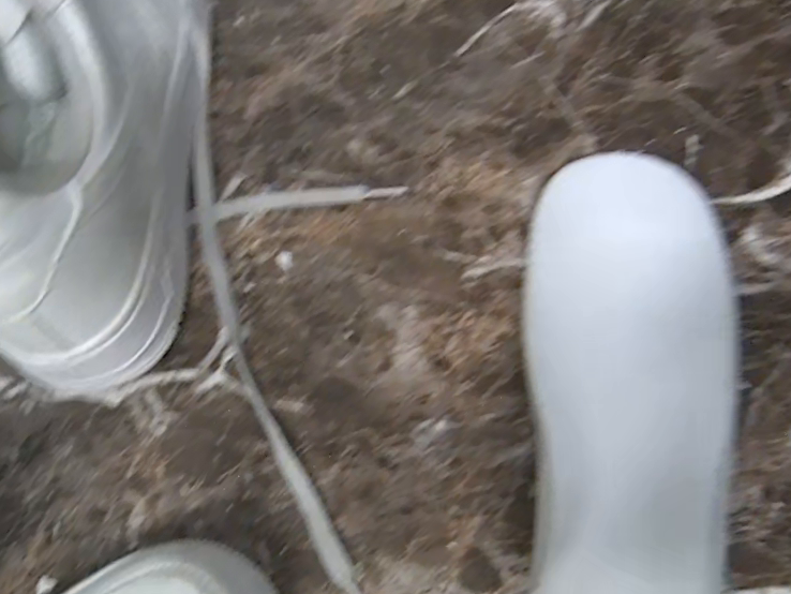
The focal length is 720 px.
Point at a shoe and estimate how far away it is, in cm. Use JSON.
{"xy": [630, 328], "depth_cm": 27.7}
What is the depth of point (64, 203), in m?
0.245
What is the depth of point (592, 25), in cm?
36.5
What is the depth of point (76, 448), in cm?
31.3
